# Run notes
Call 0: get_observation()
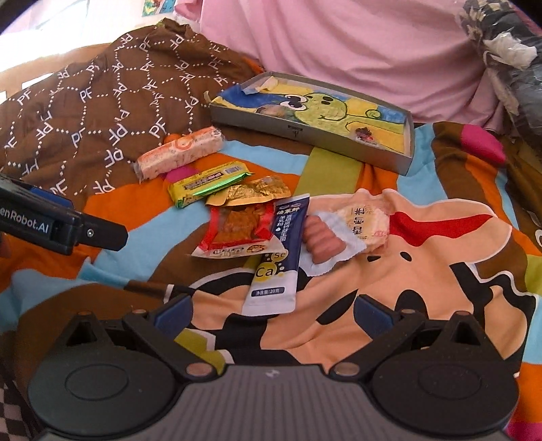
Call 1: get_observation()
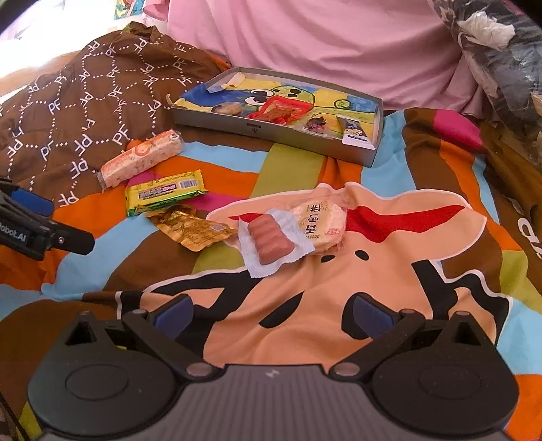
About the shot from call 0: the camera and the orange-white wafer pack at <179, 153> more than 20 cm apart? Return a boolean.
true
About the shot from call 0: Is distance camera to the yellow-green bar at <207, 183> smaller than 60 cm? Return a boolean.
true
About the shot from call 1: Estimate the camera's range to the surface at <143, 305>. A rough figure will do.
18 cm from the camera.
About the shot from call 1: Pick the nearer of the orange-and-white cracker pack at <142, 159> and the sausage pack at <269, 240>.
Looks like the sausage pack.
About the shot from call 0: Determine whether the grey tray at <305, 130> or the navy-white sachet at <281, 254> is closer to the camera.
The navy-white sachet is nearer.
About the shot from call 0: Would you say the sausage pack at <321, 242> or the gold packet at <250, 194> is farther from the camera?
The gold packet is further.
